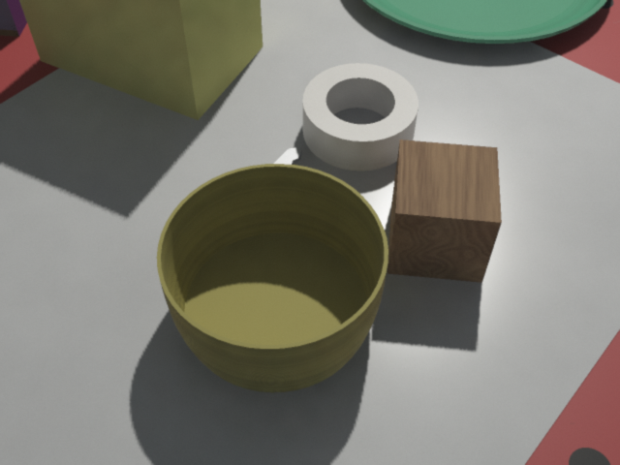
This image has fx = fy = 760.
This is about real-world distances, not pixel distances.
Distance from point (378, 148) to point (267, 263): 7.4 cm
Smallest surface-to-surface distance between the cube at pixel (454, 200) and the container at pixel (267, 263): 0.7 cm
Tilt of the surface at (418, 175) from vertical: 90 degrees
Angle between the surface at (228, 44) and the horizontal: 90 degrees
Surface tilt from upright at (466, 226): 0 degrees
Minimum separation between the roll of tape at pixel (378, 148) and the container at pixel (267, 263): 4.1 cm
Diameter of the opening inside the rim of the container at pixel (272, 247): 7.9 cm
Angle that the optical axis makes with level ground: 52 degrees
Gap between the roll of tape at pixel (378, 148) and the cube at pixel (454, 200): 2.1 cm
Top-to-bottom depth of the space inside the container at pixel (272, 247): 3.7 cm
